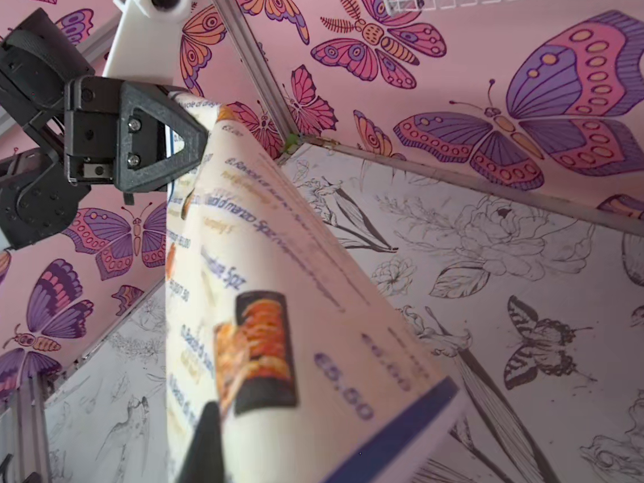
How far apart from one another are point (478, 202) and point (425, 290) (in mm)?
144

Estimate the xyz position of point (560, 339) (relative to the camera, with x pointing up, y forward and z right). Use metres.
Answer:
(-0.084, 0.443, 0.219)

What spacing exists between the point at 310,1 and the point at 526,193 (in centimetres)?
39.5

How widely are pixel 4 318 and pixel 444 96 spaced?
32.06 inches

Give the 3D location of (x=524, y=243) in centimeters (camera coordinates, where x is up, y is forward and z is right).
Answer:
(0.2, 51.8, 22.6)

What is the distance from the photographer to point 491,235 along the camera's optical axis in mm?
541

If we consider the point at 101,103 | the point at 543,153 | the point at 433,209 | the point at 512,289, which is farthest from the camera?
the point at 433,209

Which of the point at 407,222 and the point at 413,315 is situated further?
the point at 407,222

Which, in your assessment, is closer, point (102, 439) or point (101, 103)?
point (101, 103)

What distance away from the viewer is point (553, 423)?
1.325ft

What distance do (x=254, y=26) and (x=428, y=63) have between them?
1.192 feet

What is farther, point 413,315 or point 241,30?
point 241,30

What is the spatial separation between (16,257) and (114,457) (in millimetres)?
367

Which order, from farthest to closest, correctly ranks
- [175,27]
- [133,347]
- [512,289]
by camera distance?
[133,347]
[512,289]
[175,27]

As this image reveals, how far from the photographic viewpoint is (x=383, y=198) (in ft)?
2.12

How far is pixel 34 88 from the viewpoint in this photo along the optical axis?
0.765ft

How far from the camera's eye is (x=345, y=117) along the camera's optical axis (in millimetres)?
735

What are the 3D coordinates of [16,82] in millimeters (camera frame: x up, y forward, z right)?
(107, 226, -219)

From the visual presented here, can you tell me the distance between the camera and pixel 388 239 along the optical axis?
59.2 cm

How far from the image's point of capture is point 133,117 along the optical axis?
0.693 feet

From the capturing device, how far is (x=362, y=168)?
71.2cm

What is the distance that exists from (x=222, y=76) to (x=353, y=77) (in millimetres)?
281

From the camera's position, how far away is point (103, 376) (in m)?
0.62
